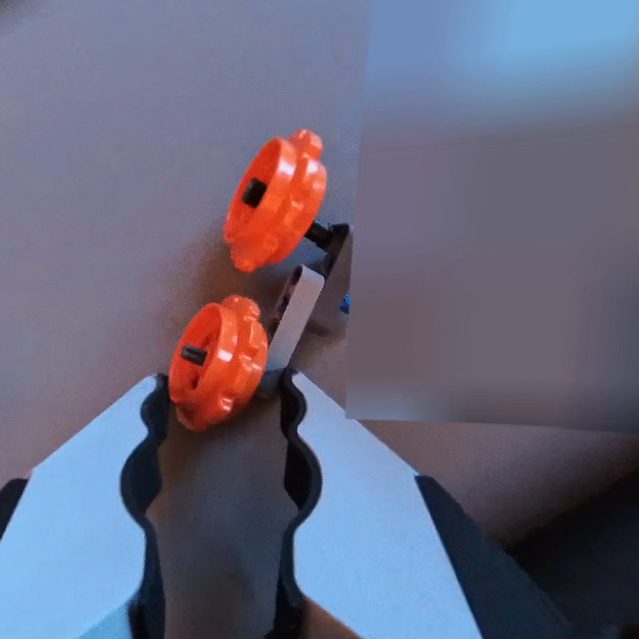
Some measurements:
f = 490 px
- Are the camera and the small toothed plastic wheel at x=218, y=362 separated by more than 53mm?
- yep
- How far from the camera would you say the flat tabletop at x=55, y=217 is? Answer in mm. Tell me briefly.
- Maybe 166mm.
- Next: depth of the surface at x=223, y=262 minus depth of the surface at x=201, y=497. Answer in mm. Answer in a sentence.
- It's 25mm farther away.
